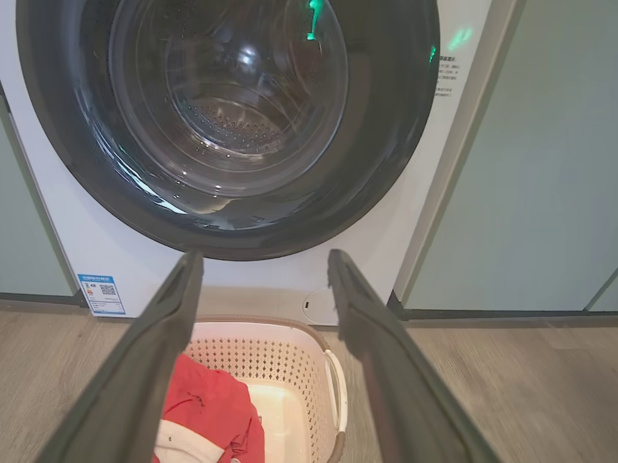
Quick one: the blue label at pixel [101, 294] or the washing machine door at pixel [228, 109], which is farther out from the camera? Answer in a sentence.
Comparing how far the washing machine door at pixel [228, 109] and the blue label at pixel [101, 294] are from the camera, the farther is the blue label.

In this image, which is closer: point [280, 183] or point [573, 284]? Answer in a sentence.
In the comparison between point [280, 183] and point [573, 284], the closer to the camera is point [280, 183].

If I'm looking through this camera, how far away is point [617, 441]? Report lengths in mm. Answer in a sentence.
The depth at point [617, 441] is 585 mm.

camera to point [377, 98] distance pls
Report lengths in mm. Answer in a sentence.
In camera coordinates, point [377, 98] has a depth of 389 mm.

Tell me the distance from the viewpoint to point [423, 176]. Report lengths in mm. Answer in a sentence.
The distance between the lens and point [423, 176] is 489 mm.

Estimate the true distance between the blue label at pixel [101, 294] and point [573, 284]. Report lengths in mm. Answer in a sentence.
Going straight from the blue label at pixel [101, 294] to point [573, 284] covers 944 mm.

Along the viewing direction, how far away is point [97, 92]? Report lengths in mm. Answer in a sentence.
Looking through the camera, point [97, 92] is about 372 mm away.

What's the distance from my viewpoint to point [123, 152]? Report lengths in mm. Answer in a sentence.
The distance from the camera to point [123, 152] is 414 mm.

